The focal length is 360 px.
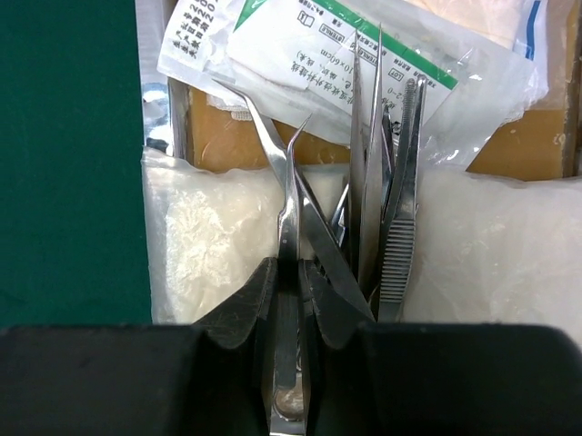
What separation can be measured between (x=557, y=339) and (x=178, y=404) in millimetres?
36

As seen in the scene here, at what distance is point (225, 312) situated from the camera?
8.8 centimetres

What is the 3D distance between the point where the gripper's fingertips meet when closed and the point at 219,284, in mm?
29

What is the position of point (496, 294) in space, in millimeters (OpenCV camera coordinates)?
(71, 27, 122)

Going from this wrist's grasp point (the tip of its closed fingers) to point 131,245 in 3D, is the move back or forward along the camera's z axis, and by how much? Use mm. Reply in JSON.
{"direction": "forward", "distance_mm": 28}

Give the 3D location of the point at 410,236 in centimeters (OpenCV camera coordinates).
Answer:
(4.5, 0.7, 13.3)

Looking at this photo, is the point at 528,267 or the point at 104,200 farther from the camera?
the point at 104,200

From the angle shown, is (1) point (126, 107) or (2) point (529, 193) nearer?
(2) point (529, 193)

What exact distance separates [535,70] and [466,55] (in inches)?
0.98

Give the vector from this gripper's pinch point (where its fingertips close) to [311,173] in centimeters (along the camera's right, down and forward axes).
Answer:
(1.2, -3.7, 0.1)

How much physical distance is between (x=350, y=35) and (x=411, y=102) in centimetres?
3.2

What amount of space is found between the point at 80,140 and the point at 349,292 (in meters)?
0.15

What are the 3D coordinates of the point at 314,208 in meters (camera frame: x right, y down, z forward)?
(0.010, -0.003, 0.137)

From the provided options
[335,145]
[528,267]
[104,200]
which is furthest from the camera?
[104,200]

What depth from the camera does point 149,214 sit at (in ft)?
0.49

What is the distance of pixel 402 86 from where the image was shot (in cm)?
13.1

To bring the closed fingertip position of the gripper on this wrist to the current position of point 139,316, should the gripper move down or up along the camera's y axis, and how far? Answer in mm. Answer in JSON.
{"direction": "down", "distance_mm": 32}

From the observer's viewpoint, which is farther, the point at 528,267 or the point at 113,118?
the point at 113,118

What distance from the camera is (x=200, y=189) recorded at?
147mm

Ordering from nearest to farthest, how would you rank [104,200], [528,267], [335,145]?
1. [528,267]
2. [335,145]
3. [104,200]

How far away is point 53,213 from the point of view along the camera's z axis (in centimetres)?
18.1

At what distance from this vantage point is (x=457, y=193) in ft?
0.43

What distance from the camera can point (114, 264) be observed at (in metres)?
0.18

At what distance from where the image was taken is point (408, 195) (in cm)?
13.2

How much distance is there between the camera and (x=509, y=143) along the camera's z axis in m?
0.14

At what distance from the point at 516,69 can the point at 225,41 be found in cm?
10.5
